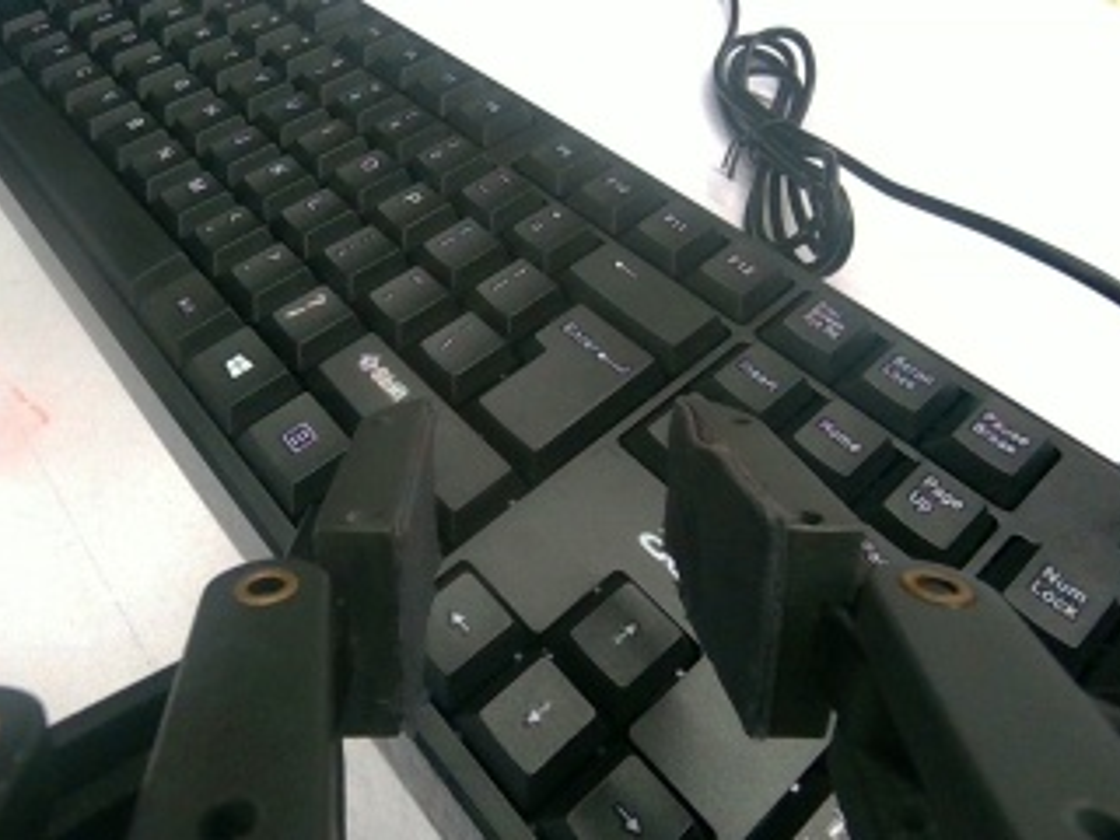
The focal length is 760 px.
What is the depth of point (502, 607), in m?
0.127
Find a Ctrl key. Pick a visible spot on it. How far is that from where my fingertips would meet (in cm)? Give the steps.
Where the fingertips would meet: at (545, 463), depth ~ 11.2 cm
Ctrl key: at (292, 446), depth ~ 14.5 cm
Ahead = object depth - fingertip depth = 14.5 - 11.2 = 3.3 cm
Right of the fingertips ~ -4.6 cm
Down from the fingertips ~ -0.1 cm
Straight-line distance = sqrt(ahead**2 + right**2 + down**2) = sqrt(3.3**2 + (-4.6)**2 + (-0.1)**2) = 5.7 cm
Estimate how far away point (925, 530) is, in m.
0.129
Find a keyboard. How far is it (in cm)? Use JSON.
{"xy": [348, 239], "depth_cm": 17.7}
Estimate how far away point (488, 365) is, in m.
0.155
